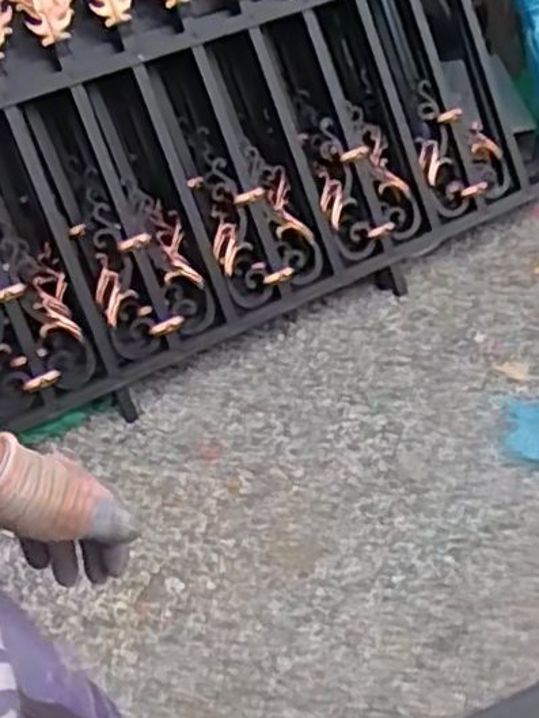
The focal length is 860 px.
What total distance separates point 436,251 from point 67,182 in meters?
0.831

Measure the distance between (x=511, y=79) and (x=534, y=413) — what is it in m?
0.909

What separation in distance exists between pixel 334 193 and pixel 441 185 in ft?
0.878

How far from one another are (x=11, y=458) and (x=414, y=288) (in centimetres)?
145.4

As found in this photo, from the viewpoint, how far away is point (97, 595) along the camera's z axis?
1407mm

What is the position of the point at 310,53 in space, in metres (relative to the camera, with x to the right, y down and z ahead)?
(0.082, -0.611, 1.676)

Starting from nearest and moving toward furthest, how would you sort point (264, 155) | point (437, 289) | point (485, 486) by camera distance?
point (485, 486) < point (264, 155) < point (437, 289)

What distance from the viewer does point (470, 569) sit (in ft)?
4.717

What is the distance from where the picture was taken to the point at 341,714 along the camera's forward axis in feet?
4.205

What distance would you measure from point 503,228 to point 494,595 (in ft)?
2.977

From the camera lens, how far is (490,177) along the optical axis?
1.964 m

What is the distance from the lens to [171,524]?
4.912ft

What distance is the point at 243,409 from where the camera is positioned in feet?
5.469

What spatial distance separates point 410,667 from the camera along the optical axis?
133.0 centimetres

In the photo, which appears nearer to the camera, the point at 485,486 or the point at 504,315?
the point at 485,486

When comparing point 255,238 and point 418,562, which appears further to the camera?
point 255,238

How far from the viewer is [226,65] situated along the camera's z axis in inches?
62.57

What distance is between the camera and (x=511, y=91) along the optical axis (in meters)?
2.124

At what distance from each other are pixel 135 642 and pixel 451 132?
1224 mm

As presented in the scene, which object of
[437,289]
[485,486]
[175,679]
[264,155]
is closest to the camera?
[175,679]

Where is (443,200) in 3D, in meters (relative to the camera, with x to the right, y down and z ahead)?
(0.386, -0.357, 1.925)

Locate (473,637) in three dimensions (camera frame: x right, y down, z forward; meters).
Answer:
(0.299, 0.407, 1.358)
